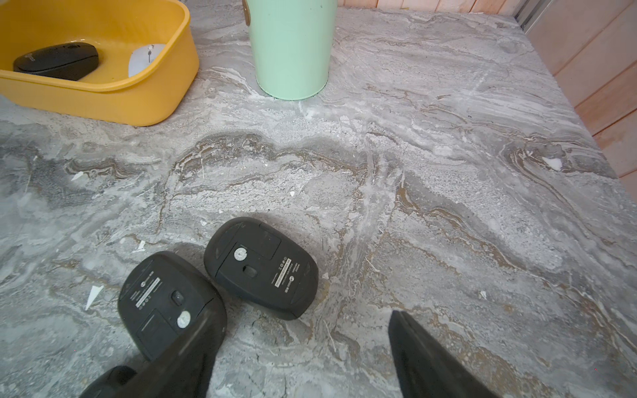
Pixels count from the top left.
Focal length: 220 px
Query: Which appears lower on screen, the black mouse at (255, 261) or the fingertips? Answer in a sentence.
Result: The fingertips are lower in the frame.
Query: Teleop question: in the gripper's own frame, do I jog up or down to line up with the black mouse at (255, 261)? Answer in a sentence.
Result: For pointing at the black mouse at (255, 261), the required vertical shift in the gripper's frame is down.
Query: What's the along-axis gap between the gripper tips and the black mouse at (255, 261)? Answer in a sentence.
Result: It's 0.080 m.
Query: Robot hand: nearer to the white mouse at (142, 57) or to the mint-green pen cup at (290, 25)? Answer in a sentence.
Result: That would be the mint-green pen cup.
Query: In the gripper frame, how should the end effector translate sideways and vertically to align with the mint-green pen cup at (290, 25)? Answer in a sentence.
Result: You'd move 0.018 m to the left and 0.134 m up.
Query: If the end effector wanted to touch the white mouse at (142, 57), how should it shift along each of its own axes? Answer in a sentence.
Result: The TCP reaches the white mouse at (142, 57) after a tool-frame translation of 0.224 m to the left, 0.111 m up and 0.285 m forward.
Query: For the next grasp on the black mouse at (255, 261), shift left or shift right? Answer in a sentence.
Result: The answer is left.
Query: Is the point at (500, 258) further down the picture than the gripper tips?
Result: No.
